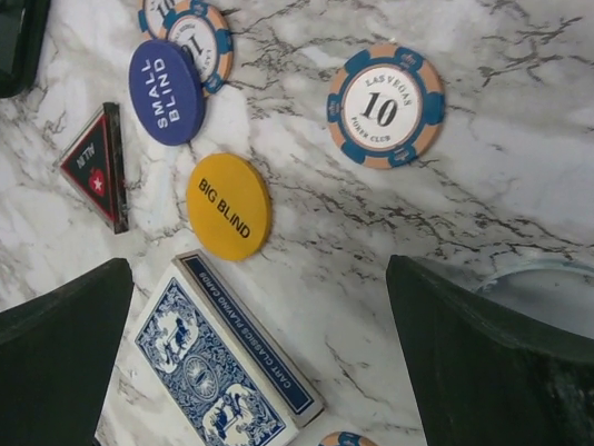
[request] In which lateral direction, left or right, does the yellow disc at (226, 196) sit relative to the gripper?
[reply] left
[request] How far is the blue disc at (165, 81) in front of your fingers, counting only the direction they point?
[reply] 8.8 centimetres
[request] What lateral offset separates the blue disc at (165, 81) from the gripper's fingertips?
[reply] left 4.3 centimetres
[request] How far ahead, along the approach direction, is the yellow disc at (226, 196) from the gripper fingers?
[reply] 4.6 centimetres
